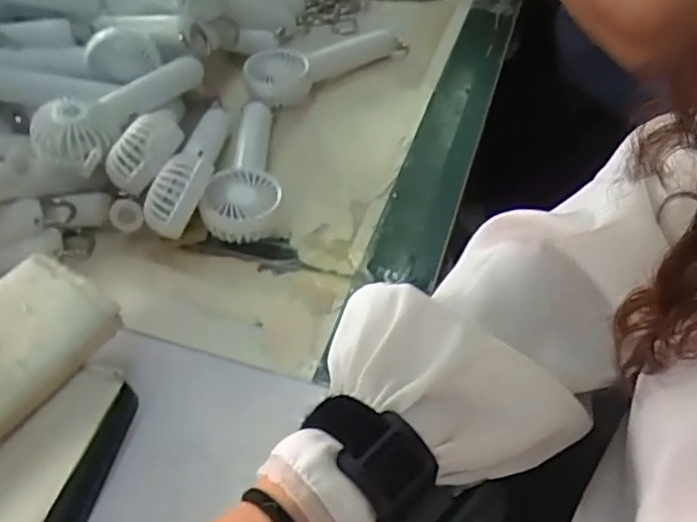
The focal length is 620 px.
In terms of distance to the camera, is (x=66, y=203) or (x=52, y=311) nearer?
(x=52, y=311)

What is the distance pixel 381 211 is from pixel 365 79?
0.560ft

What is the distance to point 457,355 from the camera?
0.269 m

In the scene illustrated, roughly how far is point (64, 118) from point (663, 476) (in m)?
0.412

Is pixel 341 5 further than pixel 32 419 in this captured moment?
Yes

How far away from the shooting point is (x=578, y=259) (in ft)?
0.977

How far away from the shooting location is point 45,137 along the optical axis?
16.77 inches

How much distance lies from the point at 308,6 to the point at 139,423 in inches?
18.19

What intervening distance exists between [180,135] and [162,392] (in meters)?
0.180

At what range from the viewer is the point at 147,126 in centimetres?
41.8

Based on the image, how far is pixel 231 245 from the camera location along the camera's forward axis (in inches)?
17.38

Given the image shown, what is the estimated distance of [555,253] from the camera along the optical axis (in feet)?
0.994

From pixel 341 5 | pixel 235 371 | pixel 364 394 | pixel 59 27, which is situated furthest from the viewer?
pixel 341 5

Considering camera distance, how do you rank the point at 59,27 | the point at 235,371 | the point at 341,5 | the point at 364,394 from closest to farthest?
the point at 364,394 → the point at 235,371 → the point at 59,27 → the point at 341,5

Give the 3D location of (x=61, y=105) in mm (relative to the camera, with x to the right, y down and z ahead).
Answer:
(-198, -108, 427)

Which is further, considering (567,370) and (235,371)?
(235,371)

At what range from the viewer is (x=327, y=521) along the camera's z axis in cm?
24.2

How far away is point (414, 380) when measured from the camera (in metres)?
0.269

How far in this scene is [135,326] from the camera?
0.402 meters

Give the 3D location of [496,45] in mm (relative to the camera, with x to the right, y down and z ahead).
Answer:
(145, -212, 599)

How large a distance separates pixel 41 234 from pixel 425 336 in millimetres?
295

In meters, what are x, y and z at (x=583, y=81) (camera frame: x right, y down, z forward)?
(0.310, -0.237, 0.802)

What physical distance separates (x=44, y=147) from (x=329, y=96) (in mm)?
243
